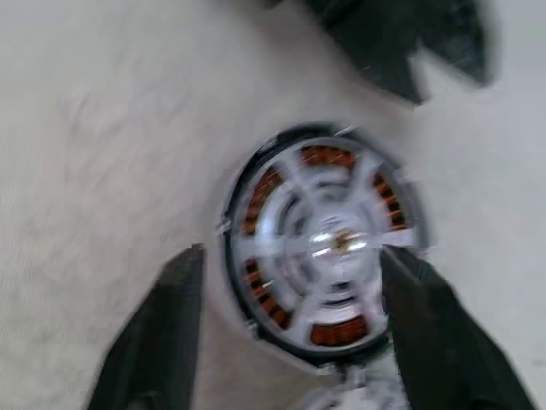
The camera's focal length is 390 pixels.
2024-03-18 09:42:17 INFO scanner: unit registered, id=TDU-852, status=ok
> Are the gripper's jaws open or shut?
Open
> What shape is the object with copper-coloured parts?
It is round, like a disc.
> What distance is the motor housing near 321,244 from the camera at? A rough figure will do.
The depth of the motor housing near 321,244 is 14 centimetres.
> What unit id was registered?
TDU-852
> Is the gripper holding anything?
Not clearly; a round metal part sits between its fingers
